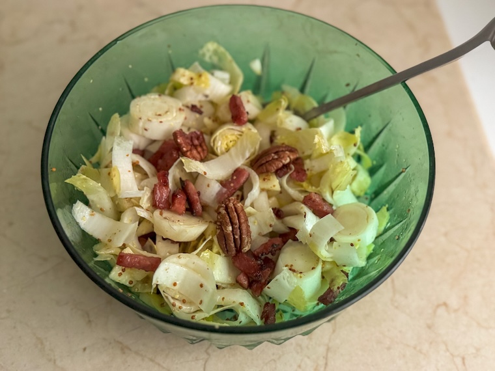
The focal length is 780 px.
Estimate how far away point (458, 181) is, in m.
0.527
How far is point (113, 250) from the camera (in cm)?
42.8
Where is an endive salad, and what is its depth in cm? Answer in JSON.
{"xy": [217, 178], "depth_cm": 46.1}
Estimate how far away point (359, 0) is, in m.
0.619
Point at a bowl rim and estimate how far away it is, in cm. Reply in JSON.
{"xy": [229, 329], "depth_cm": 38.0}
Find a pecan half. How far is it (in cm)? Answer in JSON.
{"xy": [232, 227], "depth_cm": 43.4}
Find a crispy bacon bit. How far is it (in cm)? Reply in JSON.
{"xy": [138, 261], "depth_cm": 42.3}
